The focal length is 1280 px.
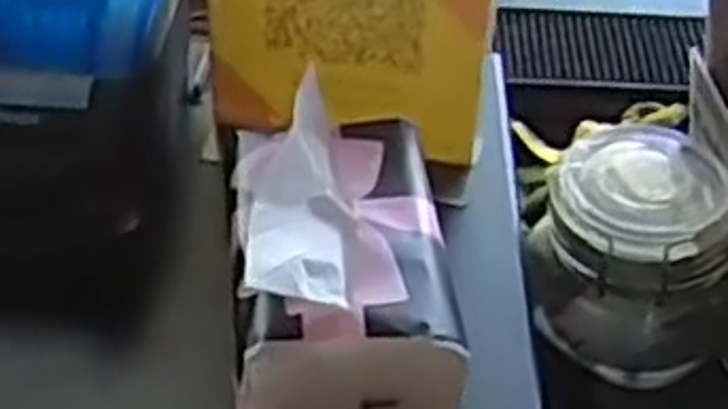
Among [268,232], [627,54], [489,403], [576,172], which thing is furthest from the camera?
[627,54]

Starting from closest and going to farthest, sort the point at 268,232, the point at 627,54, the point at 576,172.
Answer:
the point at 268,232 → the point at 576,172 → the point at 627,54

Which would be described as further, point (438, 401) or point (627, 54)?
point (627, 54)

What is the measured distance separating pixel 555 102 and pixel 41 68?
35.8 centimetres

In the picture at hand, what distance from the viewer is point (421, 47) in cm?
65.1

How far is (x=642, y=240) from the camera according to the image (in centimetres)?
61.8

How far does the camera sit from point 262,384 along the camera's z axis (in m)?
0.525

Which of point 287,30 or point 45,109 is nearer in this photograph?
point 45,109

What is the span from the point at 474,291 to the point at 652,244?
0.089 m

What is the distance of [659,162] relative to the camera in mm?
651

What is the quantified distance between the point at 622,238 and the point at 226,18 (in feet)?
0.755

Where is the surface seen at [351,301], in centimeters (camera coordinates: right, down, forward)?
(-0.5, 3.9, 52.1)

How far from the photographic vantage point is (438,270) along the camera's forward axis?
54.6 centimetres

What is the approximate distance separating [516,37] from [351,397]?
17.43 inches

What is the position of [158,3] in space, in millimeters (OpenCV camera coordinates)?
(-106, -104, 653)

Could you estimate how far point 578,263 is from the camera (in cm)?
64.6

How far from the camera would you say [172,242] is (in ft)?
2.131

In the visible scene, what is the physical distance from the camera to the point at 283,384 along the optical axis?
0.526 m

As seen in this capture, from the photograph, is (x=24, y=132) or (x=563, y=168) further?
(x=563, y=168)

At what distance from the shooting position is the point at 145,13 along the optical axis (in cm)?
63.7

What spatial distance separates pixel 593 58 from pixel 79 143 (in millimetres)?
409

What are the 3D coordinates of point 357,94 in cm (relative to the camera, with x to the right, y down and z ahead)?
(-0.3, -5.9, 67.8)

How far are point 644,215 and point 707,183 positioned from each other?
42mm
